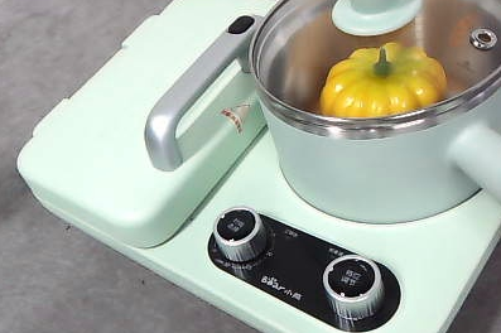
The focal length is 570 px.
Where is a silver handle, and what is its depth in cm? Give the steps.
Location: (229, 48)
Edge pixels: (150, 158), (255, 16)
Size in the image = sqrt((255 - 150)**2 + (158 - 16)**2) = 177 px
Real size ~ 13.1 cm
Distance from the camera = focal length * real size / size in the image = 570 * 13.1 / 177 = 42.2 cm
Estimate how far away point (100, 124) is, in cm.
46.4
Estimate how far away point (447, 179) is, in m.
0.34
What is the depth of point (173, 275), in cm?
40.4
